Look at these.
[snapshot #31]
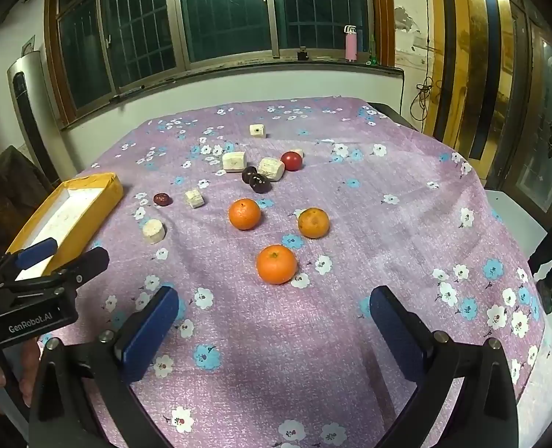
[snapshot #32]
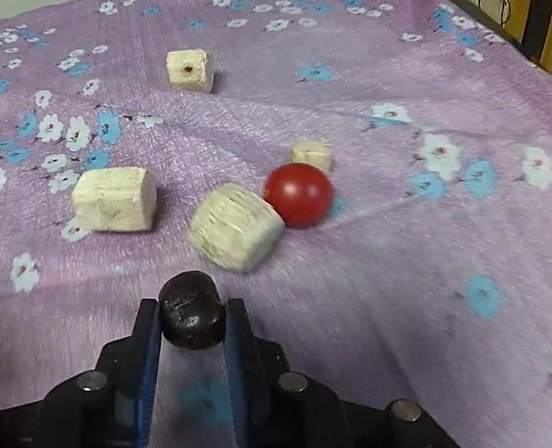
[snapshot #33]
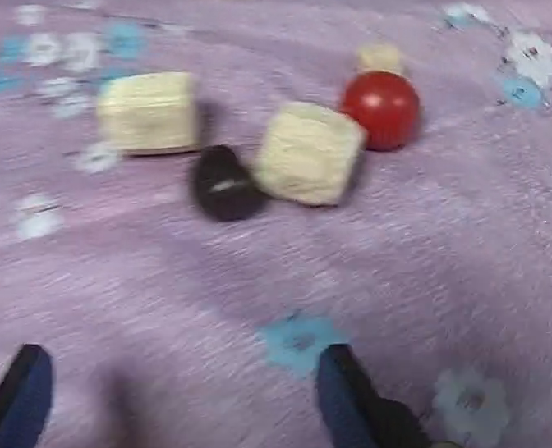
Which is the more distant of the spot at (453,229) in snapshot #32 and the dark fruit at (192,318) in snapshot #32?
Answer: the spot at (453,229) in snapshot #32
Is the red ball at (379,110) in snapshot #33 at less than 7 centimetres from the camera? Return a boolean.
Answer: false
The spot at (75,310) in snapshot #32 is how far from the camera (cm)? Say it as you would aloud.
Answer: fourteen centimetres
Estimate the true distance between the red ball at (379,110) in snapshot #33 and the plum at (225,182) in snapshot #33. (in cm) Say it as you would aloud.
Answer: six centimetres
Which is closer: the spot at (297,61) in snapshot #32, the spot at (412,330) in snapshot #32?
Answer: the spot at (412,330) in snapshot #32
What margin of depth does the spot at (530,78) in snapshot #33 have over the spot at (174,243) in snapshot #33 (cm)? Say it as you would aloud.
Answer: four centimetres
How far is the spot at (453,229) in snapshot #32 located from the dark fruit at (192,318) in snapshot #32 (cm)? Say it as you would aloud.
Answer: thirteen centimetres
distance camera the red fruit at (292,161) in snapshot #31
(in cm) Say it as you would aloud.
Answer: thirty-one centimetres
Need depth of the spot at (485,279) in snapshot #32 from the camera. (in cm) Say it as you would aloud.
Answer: fifteen centimetres
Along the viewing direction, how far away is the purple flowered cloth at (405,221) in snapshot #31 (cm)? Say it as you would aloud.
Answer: twenty-three centimetres
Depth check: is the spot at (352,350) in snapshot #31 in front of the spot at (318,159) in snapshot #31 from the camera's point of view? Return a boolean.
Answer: true
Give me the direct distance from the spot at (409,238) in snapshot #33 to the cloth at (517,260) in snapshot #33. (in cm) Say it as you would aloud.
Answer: four centimetres
